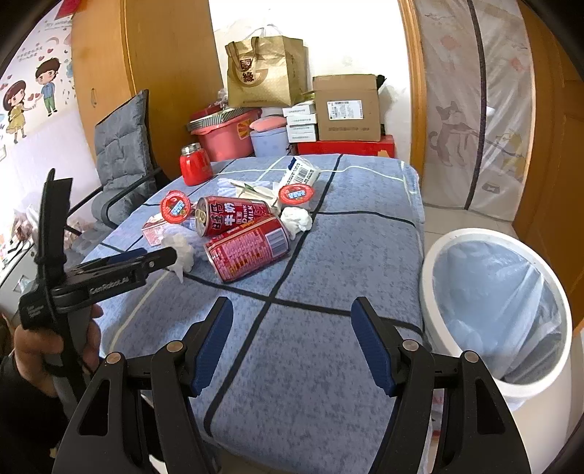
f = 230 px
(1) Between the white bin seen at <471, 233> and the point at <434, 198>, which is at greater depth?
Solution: point at <434, 198>
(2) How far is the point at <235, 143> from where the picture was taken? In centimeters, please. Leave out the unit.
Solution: 89.7
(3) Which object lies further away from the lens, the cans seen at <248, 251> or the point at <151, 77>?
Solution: point at <151, 77>
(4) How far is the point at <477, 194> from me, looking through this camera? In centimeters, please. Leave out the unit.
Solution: 100.1
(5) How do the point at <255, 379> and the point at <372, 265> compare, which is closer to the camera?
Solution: point at <255, 379>
